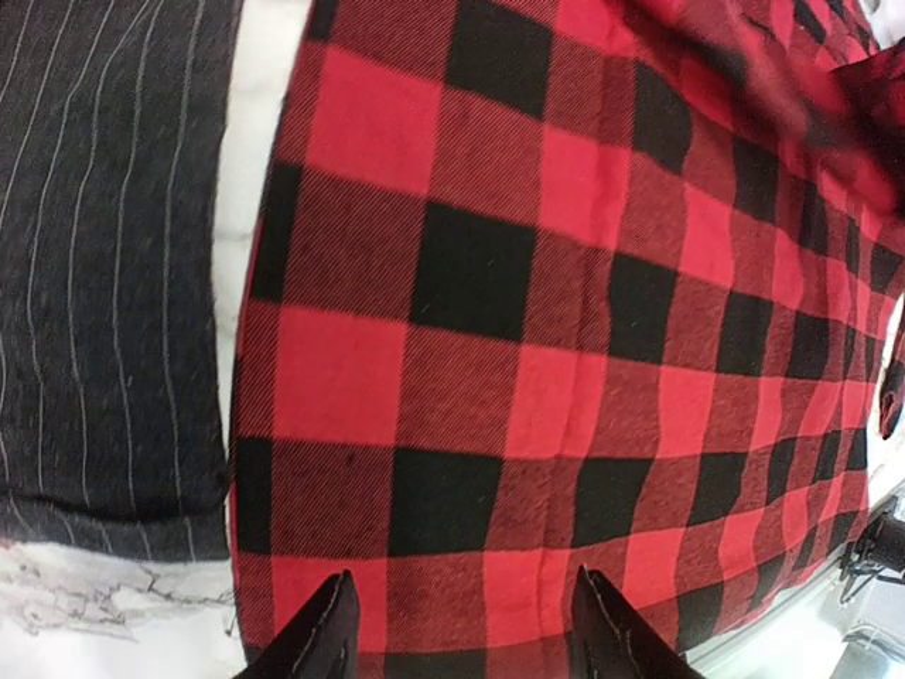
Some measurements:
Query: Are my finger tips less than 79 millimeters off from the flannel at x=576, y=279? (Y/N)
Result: N
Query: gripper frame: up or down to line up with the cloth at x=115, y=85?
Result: Up
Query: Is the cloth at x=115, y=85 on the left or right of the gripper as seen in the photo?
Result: Left
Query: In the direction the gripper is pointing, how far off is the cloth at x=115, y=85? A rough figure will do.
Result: Approx. 4 centimeters
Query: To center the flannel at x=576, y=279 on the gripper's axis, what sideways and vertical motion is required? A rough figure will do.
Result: 4 centimeters right and 4 centimeters up
